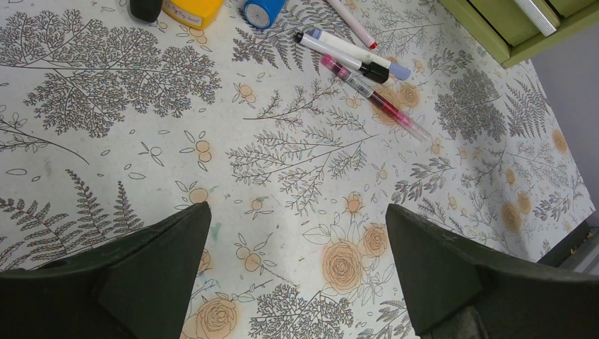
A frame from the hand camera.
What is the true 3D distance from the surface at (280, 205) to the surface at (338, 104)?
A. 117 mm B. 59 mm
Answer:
A.
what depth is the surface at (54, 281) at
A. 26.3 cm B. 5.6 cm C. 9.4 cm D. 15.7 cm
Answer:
B.
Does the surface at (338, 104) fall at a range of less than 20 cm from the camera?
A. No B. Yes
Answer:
A.
